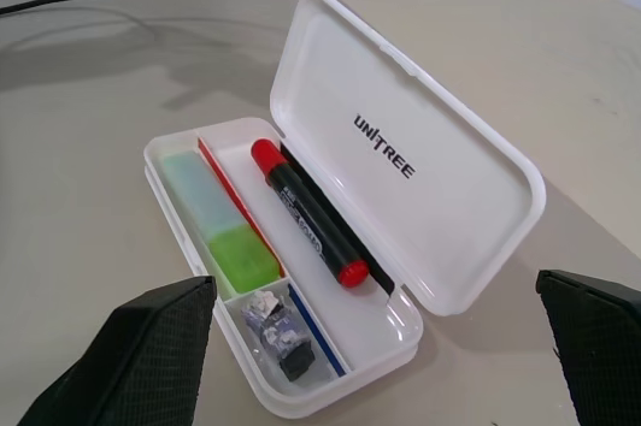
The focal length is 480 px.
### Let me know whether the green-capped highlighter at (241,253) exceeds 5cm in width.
no

